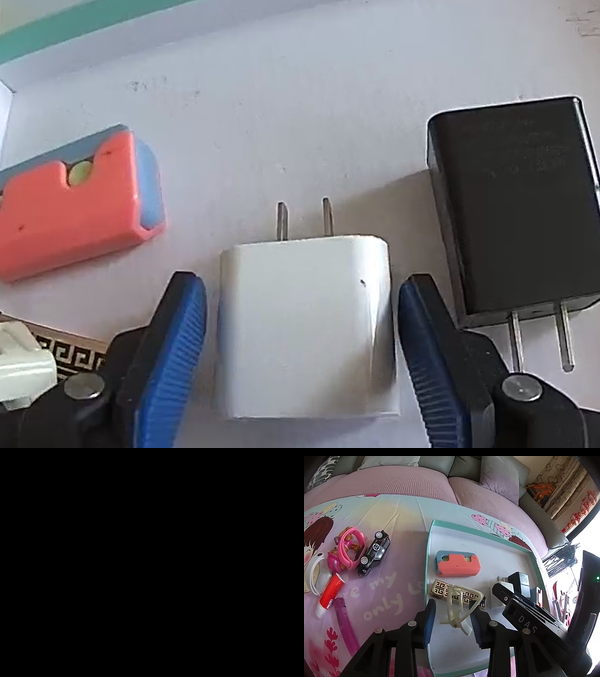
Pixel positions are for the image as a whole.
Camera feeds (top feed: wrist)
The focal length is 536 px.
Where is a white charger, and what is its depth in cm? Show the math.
Location: (307, 328)
Edge pixels: (218, 311), (392, 311)
Span in pixels = 392 - 218 = 174 px
Real span ≈ 3.9 cm
Depth = focal length × real span / span in pixels = 536 × 3.9 / 174 = 12.0 cm
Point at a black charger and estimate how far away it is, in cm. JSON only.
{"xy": [518, 207], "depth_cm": 11.4}
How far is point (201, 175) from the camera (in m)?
0.17
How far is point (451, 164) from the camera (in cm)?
12.2
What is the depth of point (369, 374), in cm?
10.5
